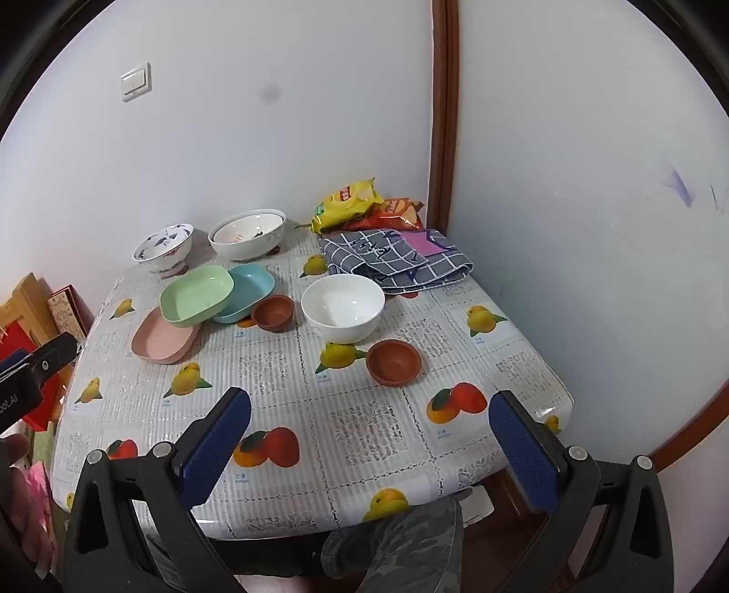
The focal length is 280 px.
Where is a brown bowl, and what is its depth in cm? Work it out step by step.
Pixel: (393, 361)
Opposite edges: (366, 363), (421, 363)
Size in pixels = 421 − 366 = 55 px
Physical size ≈ 7.1 cm
Depth = focal length × physical size ÷ size in pixels = 280 × 7.1 ÷ 55 = 36.1 cm
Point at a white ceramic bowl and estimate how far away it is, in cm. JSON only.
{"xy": [165, 241], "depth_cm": 60.1}
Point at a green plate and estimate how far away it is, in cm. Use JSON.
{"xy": [198, 295], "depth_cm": 44.7}
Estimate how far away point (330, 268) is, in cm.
52.4
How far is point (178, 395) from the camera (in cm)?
33.1
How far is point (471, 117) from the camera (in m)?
0.552
